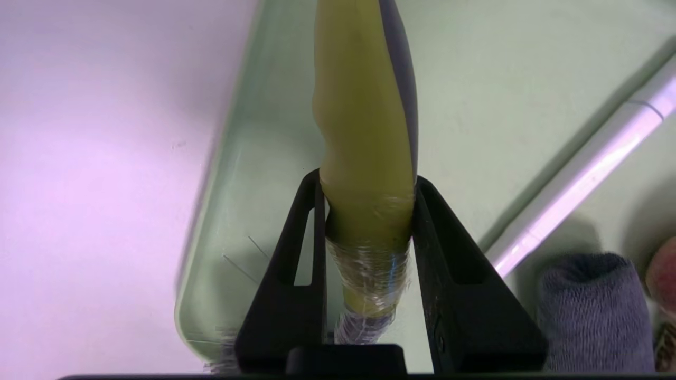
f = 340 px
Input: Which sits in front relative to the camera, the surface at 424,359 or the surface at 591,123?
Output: The surface at 591,123.
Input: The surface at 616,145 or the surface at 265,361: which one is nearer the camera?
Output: The surface at 265,361.
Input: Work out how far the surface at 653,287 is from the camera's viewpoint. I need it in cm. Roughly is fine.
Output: 19 centimetres.
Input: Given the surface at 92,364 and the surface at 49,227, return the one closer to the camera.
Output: The surface at 49,227.
